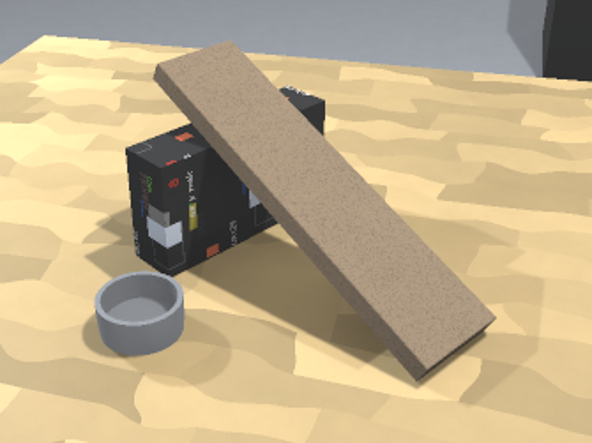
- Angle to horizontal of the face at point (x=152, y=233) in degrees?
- 90 deg
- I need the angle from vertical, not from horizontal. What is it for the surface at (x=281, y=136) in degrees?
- 64 deg
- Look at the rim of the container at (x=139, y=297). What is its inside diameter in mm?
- 41 mm
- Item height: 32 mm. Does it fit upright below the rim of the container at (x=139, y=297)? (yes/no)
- No
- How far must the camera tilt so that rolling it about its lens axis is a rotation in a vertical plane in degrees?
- 32 deg
